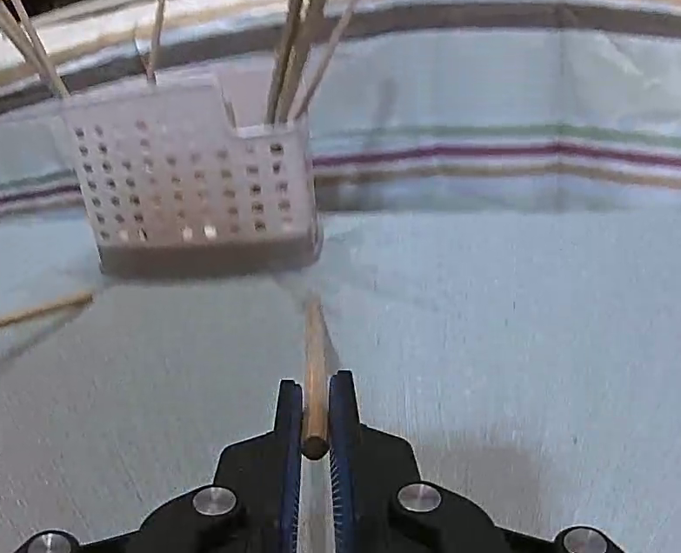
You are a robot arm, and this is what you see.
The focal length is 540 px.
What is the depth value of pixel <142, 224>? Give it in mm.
~393 mm
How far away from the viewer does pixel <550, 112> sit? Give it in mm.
~495 mm
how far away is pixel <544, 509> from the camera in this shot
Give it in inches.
~7.5 in
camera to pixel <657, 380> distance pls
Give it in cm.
~24.6 cm
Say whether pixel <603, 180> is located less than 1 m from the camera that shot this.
yes
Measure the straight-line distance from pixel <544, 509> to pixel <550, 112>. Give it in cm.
~42.1 cm
